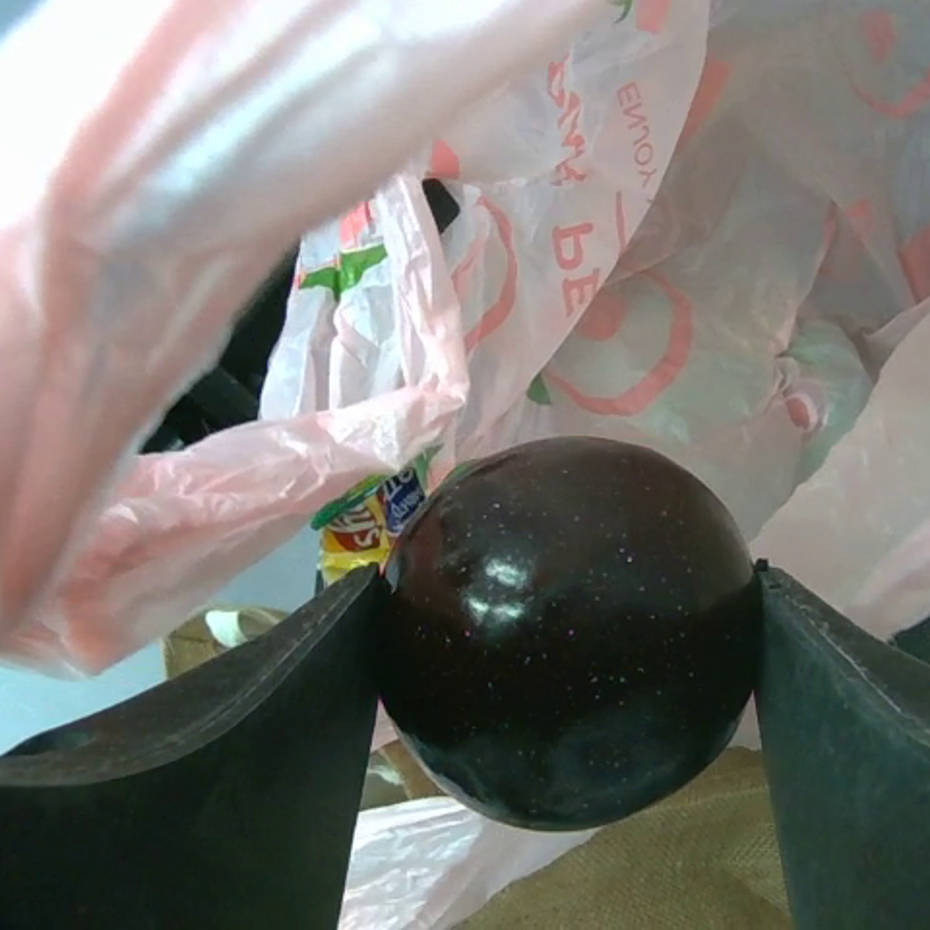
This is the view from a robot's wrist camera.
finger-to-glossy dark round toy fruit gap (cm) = 3
